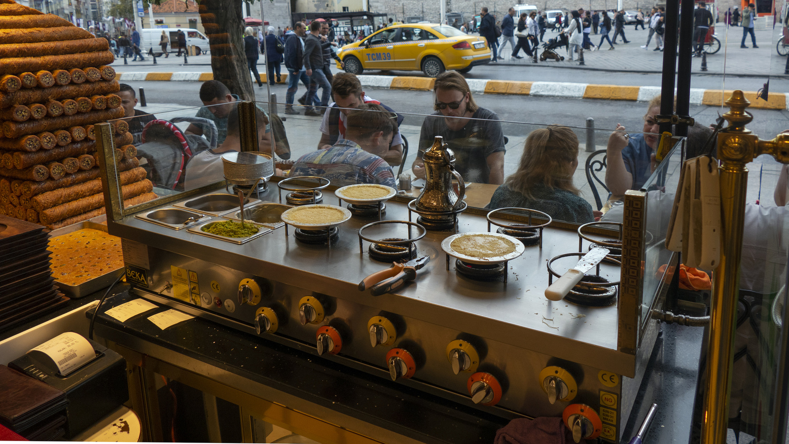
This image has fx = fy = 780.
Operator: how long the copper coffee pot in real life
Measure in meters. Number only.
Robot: 0.20
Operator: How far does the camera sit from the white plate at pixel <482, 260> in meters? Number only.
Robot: 1.51
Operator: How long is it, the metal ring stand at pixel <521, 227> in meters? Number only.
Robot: 0.14
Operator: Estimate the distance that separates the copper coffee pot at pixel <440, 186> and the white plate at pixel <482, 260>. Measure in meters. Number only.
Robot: 0.30
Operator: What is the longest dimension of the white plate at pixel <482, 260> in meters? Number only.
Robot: 0.16
